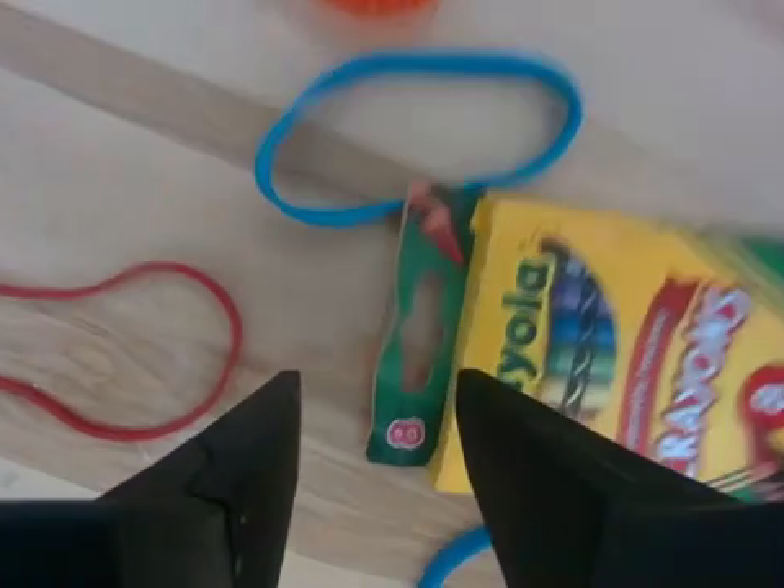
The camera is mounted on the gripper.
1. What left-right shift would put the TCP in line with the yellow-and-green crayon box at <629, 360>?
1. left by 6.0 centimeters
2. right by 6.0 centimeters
2
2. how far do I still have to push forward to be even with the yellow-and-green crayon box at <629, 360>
1.7 centimeters.
